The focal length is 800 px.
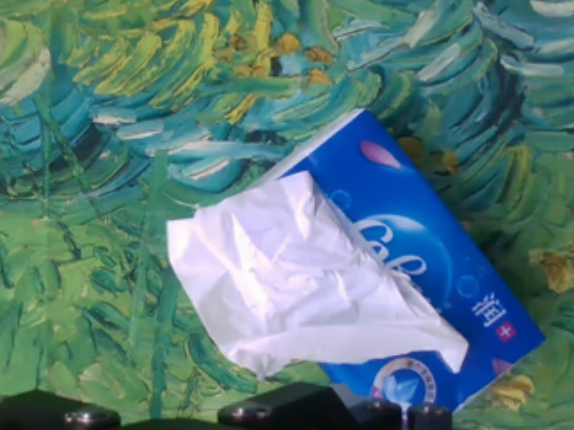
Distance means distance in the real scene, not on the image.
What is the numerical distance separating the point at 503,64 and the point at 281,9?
116 mm

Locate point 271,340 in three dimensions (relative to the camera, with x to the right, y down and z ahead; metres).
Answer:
(-0.007, 0.054, 0.351)

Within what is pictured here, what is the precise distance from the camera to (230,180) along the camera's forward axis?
404 millimetres

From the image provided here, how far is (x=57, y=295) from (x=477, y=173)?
0.724 ft

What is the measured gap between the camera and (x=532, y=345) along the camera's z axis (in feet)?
1.28

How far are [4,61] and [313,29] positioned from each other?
6.16 inches

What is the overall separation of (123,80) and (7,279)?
116mm

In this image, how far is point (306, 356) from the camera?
35.8 cm

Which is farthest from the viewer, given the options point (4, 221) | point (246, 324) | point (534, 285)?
point (534, 285)

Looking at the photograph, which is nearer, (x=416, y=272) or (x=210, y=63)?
(x=416, y=272)

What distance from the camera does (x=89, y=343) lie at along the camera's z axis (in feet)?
1.31

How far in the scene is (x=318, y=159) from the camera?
14.45 inches

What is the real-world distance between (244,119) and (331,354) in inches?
4.86

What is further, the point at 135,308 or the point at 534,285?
the point at 534,285

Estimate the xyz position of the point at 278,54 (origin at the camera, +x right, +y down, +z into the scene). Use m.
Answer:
(-0.004, -0.081, 0.404)

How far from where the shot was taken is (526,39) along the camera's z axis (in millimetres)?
422

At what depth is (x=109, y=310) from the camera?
15.76 inches

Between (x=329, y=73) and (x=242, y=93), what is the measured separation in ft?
0.15

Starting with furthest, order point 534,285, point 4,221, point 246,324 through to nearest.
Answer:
point 534,285 > point 4,221 > point 246,324

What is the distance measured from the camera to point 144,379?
405 millimetres

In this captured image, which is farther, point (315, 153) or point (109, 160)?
point (109, 160)

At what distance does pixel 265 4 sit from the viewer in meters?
0.40

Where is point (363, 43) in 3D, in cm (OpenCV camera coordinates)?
(3.8, -8.7, 41.0)
